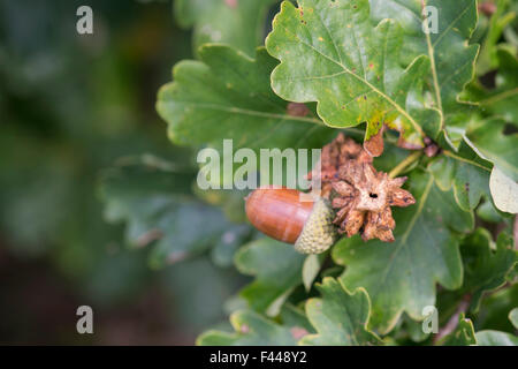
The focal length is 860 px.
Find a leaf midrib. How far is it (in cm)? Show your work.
Pixel: (362, 81)
Opposite edges: (280, 23), (424, 133)
Span in pixels = √((424 - 280)² + (133 - 23)²) = 181 px
Actual span ≈ 5.4 cm
Depth = focal length × actual span / span in pixels = 860 × 5.4 / 181 = 25.7 cm
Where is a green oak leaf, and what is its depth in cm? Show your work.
Pixel: (233, 105)
Opposite edges: (166, 84), (334, 133)
Span in pixels = √((334 - 166)² + (133 - 84)²) = 175 px
Actual span ≈ 5.6 cm
Depth = focal length × actual span / span in pixels = 860 × 5.6 / 175 = 27.5 cm
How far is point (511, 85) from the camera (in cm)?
29.7
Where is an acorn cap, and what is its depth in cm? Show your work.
Pixel: (318, 230)
Opposite edges: (309, 253), (327, 201)
Span in pixels = √((327 - 309)² + (253 - 201)²) = 55 px
Actual span ≈ 1.6 cm
Depth = focal length × actual span / span in pixels = 860 × 1.6 / 55 = 25.0 cm
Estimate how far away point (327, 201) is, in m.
0.260
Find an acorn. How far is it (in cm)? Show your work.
Pixel: (292, 218)
Opposite edges: (245, 198), (336, 236)
Span in pixels = √((336 - 245)² + (236 - 198)²) = 99 px
Actual span ≈ 2.9 cm
Depth = focal length × actual span / span in pixels = 860 × 2.9 / 99 = 25.2 cm
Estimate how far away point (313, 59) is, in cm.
24.7
